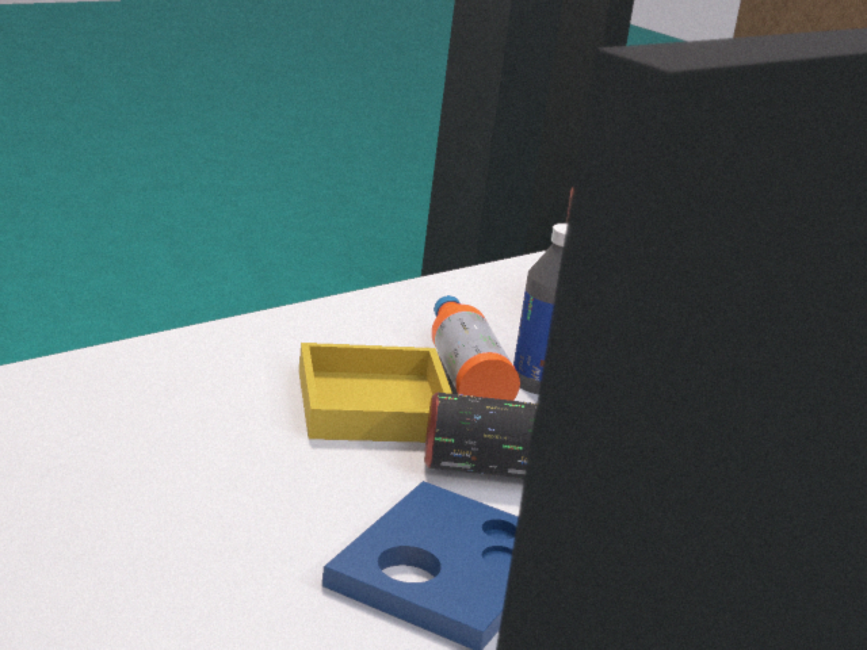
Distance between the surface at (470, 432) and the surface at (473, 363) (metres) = 0.131
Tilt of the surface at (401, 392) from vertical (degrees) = 90
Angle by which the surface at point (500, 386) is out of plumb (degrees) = 0
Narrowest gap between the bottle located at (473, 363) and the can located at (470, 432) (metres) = 0.064
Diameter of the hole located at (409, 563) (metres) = 0.048
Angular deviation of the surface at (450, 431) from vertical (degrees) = 29
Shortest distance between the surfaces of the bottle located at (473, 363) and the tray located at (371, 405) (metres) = 0.005
